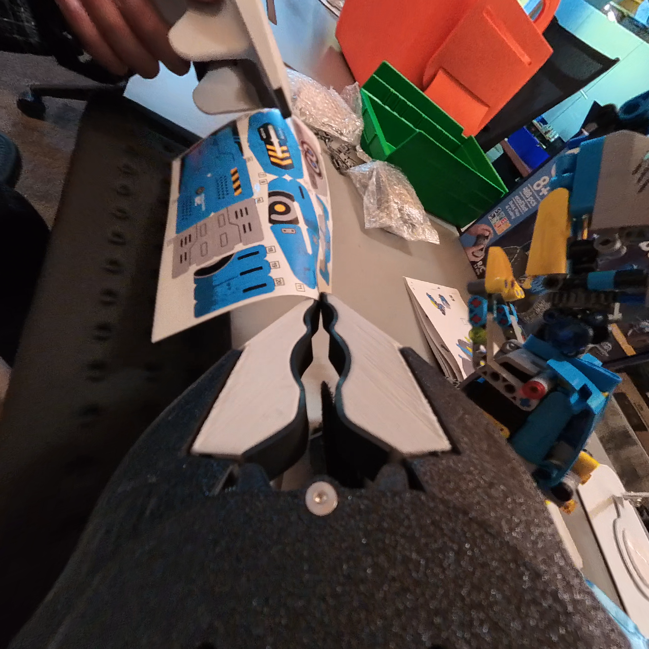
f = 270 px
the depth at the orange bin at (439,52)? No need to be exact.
0.48 m

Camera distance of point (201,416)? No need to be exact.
0.07 m

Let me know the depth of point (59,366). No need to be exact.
0.13 m

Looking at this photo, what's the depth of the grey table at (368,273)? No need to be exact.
0.34 m

